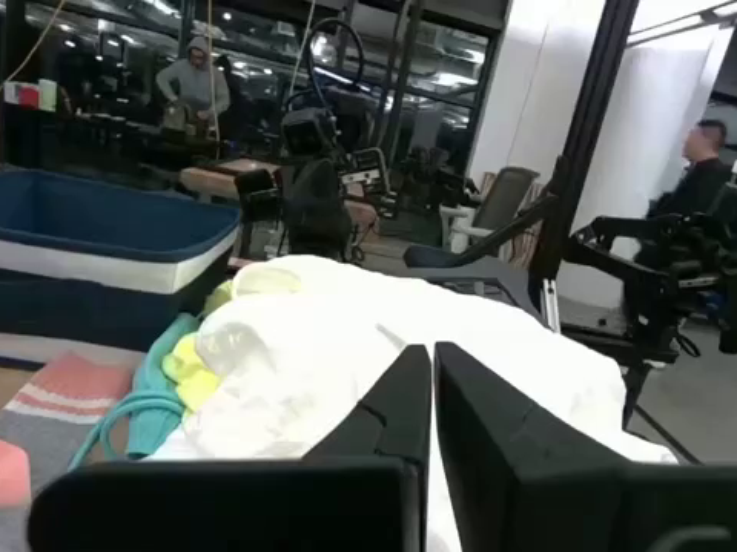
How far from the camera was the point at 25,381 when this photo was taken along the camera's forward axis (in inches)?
16.87

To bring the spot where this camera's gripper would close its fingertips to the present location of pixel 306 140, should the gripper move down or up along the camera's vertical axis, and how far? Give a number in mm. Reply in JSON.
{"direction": "up", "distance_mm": 219}

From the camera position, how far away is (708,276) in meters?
0.745

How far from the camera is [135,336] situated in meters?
0.416

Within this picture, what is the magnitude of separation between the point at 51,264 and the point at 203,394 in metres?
0.161

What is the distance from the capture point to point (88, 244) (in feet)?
1.286

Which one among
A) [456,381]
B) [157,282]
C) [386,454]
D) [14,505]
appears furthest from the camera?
[157,282]

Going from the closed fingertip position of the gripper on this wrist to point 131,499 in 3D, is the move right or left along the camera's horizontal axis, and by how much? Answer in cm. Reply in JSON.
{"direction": "left", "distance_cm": 3.2}

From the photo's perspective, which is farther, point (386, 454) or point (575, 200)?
point (575, 200)

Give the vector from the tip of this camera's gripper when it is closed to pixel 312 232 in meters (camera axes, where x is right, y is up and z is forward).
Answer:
(-0.098, 0.086, 0.640)

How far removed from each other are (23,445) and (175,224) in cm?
35.5

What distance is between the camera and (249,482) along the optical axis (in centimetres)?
3.5

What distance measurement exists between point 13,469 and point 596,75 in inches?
29.89

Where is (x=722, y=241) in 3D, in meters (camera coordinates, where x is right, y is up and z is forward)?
(0.549, 0.054, 0.740)

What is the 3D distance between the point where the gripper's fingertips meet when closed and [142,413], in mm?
299

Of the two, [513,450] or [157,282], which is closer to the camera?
[513,450]

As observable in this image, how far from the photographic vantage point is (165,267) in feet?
1.343

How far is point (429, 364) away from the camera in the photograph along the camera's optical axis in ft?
0.305

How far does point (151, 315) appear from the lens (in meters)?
0.410

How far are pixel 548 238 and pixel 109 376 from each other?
2.069 feet

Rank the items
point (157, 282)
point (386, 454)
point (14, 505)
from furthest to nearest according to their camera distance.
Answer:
point (157, 282), point (14, 505), point (386, 454)

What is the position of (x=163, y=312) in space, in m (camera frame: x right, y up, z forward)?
(-0.167, -0.030, 0.413)

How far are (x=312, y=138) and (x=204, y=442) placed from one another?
1.734 ft

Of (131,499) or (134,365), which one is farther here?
(134,365)

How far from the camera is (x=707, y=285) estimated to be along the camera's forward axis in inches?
29.48

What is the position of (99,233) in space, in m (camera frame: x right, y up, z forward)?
(-0.347, 0.054, 0.654)
